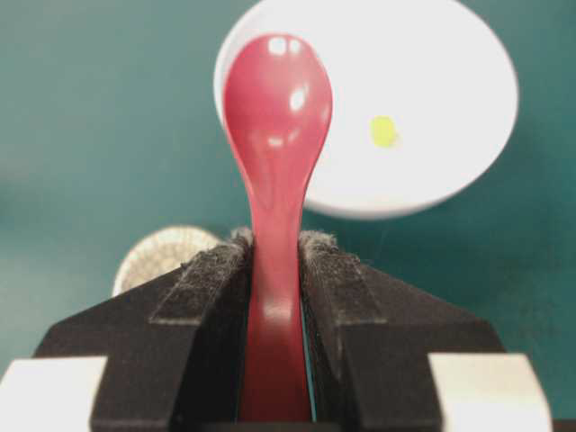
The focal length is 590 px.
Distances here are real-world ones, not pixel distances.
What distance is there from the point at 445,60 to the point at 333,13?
2.95 inches

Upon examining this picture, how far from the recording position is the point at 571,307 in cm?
31.7

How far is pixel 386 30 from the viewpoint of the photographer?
0.372 meters

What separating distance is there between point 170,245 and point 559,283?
0.214m

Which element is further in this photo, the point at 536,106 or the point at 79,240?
the point at 536,106

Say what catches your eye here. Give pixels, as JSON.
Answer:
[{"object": "spoon", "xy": [274, 125]}]

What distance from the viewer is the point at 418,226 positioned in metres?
0.342

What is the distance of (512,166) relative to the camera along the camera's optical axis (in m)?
0.365

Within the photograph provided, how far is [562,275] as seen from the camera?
32.6 cm

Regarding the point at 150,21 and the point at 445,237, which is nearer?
the point at 445,237

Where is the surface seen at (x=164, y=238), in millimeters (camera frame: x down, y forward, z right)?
(7, 304, -62)

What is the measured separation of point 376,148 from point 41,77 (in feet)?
0.773

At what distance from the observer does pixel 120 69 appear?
1.339 ft

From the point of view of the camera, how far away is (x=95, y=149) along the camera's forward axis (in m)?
0.369

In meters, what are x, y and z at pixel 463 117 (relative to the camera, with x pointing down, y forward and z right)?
(-0.063, 0.344, 0.105)

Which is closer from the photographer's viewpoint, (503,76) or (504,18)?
(503,76)

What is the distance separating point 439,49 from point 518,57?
0.092 metres

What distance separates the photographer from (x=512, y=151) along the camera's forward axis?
1.217 feet
